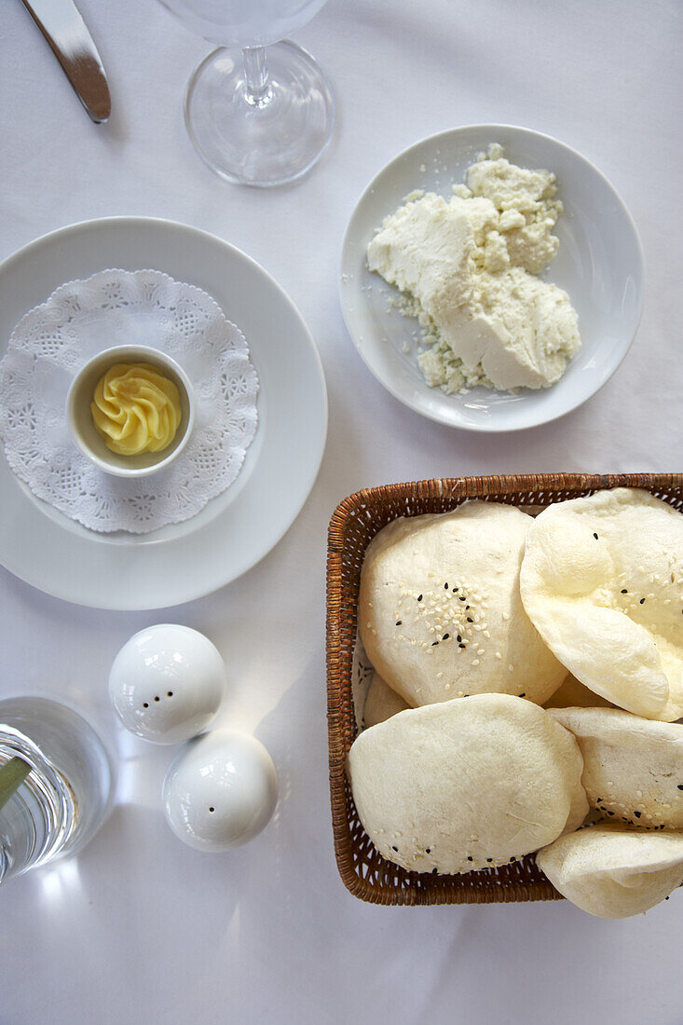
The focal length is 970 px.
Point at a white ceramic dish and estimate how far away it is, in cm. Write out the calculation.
Location: (572, 268)
Edge pixels: (340, 297), (642, 258)
Span in pixels = √((642 - 340)² + (297 - 258)²) = 305 px
Real span ≈ 16.2 cm
Depth = focal length · real span / span in pixels = 970 · 16.2 / 305 = 51.5 cm
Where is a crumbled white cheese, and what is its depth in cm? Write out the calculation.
Location: (482, 279)
Edge pixels: (470, 168), (507, 388)
Span in pixels = √((507 - 470)² + (388 - 168)²) = 223 px
Real span ≈ 11.6 cm
Depth = focal length · real span / span in pixels = 970 · 11.6 / 223 = 50.5 cm
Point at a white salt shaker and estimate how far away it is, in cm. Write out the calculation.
Location: (167, 683)
Edge pixels: (140, 736), (195, 631)
Span in pixels = √((195 - 140)² + (736 - 631)²) = 119 px
Real span ≈ 5.7 cm
Depth = focal length · real span / span in pixels = 970 · 5.7 / 119 = 46.5 cm
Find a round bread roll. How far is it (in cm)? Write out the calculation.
Location: (467, 785)
Edge pixels: (354, 795), (580, 772)
Span in pixels = √((580 - 354)² + (795 - 772)²) = 227 px
Real span ≈ 9.9 cm
Depth = focal length · real span / span in pixels = 970 · 9.9 / 227 = 42.3 cm
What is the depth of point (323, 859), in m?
0.523
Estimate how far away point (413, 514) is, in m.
0.496
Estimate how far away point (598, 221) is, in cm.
52.3
